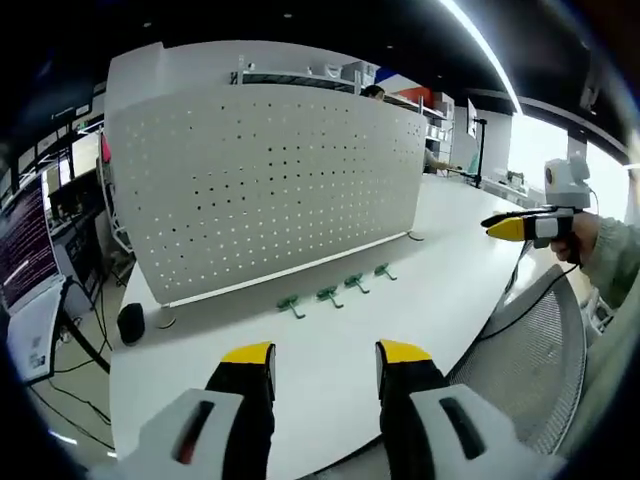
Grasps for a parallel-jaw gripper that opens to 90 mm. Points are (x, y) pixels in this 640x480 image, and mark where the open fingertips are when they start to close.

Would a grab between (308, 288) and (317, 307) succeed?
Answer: No

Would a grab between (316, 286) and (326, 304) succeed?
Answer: Yes

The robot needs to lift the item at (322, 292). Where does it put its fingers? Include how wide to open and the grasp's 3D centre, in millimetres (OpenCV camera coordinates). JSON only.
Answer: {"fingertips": [[328, 312], [330, 282]], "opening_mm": 81, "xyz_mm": [12, 96, 383]}

